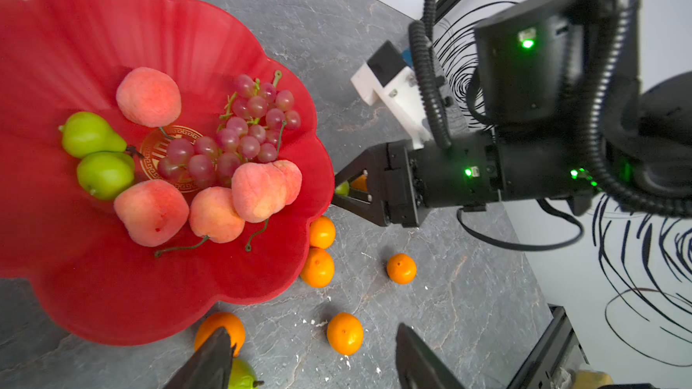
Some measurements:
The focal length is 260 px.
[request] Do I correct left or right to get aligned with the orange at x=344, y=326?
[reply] Right, no doubt.
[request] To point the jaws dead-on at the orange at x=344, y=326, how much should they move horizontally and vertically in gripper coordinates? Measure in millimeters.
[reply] The in-plane displacement from the gripper axis to the orange at x=344, y=326 amounts to 28 millimeters to the right and 116 millimeters down.
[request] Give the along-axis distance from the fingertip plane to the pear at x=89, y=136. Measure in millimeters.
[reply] Estimated 108 millimeters.
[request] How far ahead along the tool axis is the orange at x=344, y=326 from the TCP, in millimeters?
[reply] Around 92 millimeters to go.
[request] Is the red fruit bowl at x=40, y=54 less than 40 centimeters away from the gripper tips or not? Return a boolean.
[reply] true
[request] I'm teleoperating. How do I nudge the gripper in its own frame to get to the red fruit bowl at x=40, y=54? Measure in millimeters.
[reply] Move 178 millimeters to the left, 84 millimeters up and 131 millimeters forward.
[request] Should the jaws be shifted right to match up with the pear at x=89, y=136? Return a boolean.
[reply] false
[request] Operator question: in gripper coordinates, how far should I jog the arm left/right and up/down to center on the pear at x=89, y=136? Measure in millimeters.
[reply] Aligning the claw with the pear at x=89, y=136 in the gripper's frame takes 146 millimeters to the left and 39 millimeters up.
